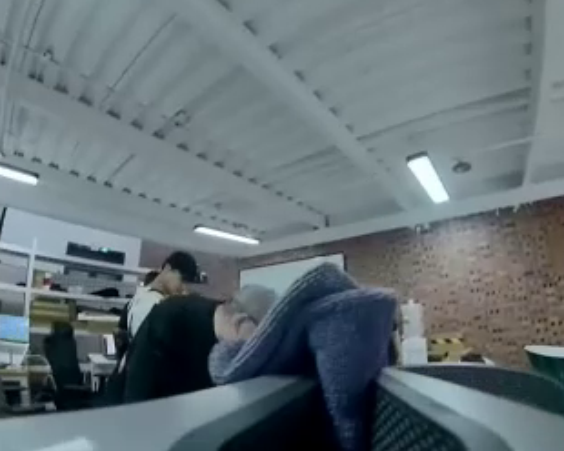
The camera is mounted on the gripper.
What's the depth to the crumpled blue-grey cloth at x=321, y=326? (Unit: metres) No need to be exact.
0.09
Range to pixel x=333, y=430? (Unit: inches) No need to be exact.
3
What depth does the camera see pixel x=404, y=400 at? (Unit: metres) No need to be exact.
0.07
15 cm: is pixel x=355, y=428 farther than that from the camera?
No.
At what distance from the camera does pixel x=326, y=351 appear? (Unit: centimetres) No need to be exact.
9
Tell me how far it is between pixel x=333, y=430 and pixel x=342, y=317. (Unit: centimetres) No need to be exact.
4
